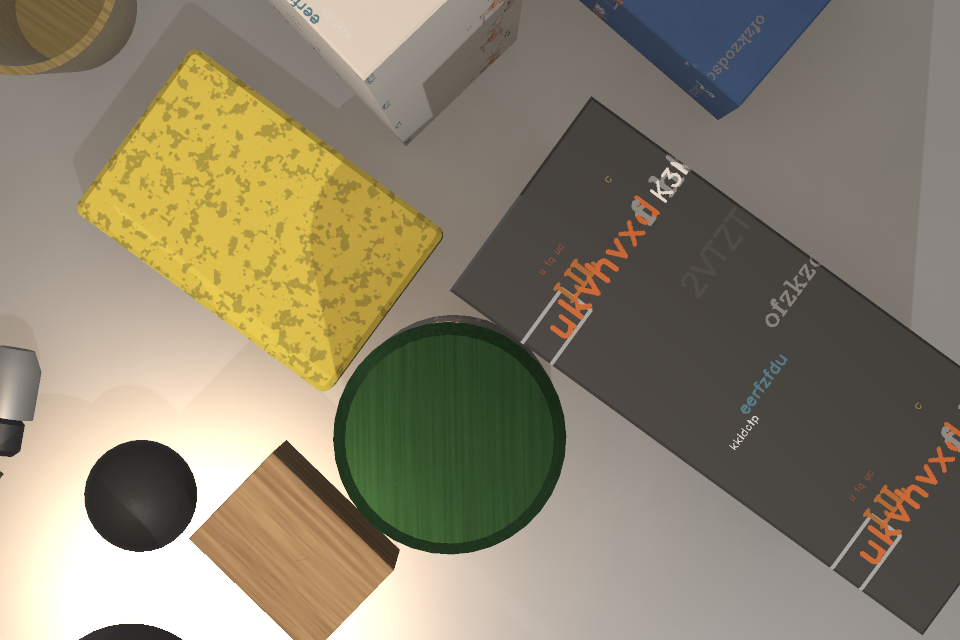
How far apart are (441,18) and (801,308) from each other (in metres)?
0.126

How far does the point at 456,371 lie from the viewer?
704mm

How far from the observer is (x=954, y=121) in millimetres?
812

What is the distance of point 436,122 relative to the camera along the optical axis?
2.666 ft

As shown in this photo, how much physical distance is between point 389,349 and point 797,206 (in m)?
0.187

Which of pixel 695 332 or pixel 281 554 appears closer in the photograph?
pixel 695 332

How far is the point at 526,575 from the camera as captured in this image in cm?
81.6

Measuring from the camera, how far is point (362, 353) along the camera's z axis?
0.815 metres

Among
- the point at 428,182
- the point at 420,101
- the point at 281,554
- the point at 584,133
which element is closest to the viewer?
the point at 584,133

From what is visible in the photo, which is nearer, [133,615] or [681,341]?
[681,341]

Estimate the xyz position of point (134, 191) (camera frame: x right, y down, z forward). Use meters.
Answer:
(-0.122, -0.045, 0.789)

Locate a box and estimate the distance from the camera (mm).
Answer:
(735, 357), 591 mm

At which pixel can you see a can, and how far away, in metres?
[450, 435], 0.705 metres

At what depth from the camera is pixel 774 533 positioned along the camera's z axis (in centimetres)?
81.6

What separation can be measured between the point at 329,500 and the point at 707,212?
0.234 meters

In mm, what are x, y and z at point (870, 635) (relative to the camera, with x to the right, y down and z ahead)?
(143, 115, 817)

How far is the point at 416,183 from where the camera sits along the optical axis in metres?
0.813

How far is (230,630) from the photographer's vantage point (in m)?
0.817

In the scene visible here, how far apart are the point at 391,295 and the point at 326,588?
0.348ft
